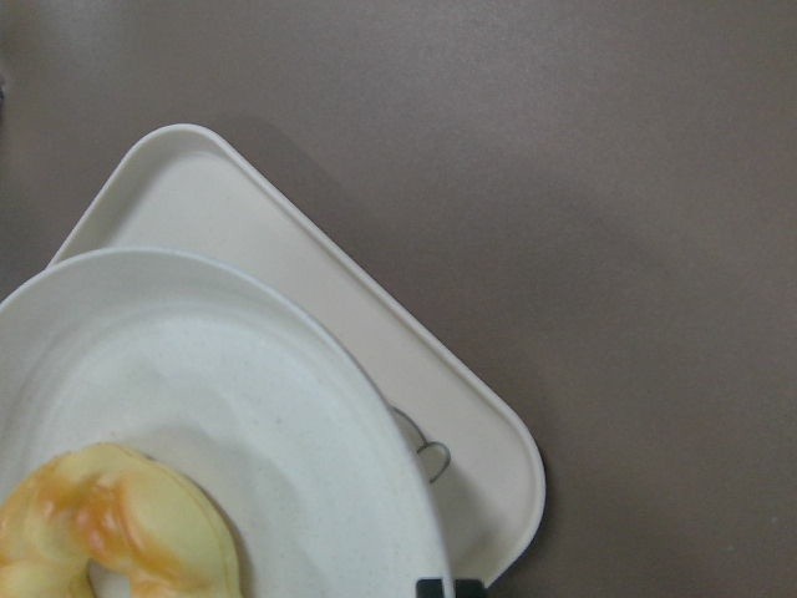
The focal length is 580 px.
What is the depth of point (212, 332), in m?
0.194
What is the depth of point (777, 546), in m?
0.183
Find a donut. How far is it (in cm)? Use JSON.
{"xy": [111, 522], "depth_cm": 18.4}
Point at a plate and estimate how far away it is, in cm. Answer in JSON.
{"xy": [188, 360], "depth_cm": 20.0}
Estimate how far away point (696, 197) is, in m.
0.194
